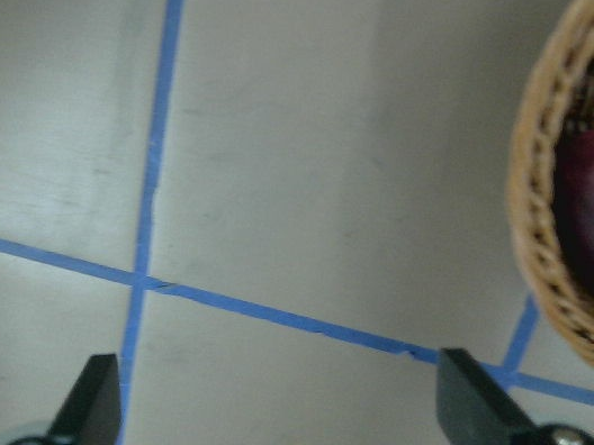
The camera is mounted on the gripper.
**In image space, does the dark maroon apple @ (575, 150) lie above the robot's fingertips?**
Yes.

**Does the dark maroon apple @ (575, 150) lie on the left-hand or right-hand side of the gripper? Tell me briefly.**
Going by the photo, right.

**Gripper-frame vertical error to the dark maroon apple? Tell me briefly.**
Move 6.3 cm up.

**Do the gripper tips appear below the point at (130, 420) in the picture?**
No.

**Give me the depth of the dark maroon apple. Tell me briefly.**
It's about 22.9 cm away.

